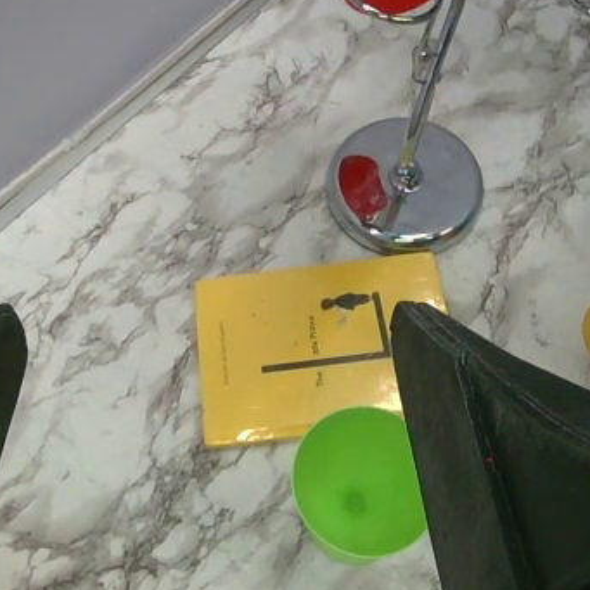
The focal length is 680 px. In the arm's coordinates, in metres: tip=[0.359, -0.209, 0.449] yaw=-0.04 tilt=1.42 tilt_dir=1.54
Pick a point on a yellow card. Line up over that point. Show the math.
Yellow card: at (293, 341)
Spot straight below the gripper: (282, 550)
Error right in the picture ≈ 0.018 m
Error up in the picture ≈ 0.161 m
Picture right, in the arm's axes = (cos(yaw), sin(yaw)) = (cos(-0.04), sin(-0.04)) = (0.999, -0.040)
Picture up, in the arm's axes = (-sin(yaw), cos(yaw)) = (0.040, 0.999)
Move = error right · picture right + error up · picture up = 0.018 · (0.999, -0.040) + 0.161 · (0.040, 0.999) = (0.024, 0.160) m
Target = tip + move = (0.359, -0.209) + (0.024, 0.160) = (0.383, -0.049) m
Length of the move = √(0.024² + 0.160²) = 0.162 m
Lined up before the move (within 0.02 m)? 0.162 ≥ 0.02, so no
